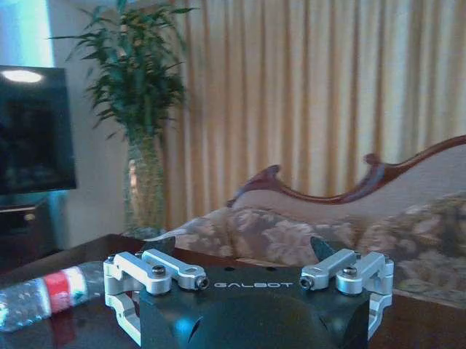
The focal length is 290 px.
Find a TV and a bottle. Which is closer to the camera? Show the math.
TV: at (36, 145), depth ≈ 214.5 cm
Bottle: at (28, 302), depth ≈ 42.9 cm
Compare the depths: 42.9 < 214.5
Closer: bottle
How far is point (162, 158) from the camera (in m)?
2.84
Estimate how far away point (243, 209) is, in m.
1.67
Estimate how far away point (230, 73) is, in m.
2.43
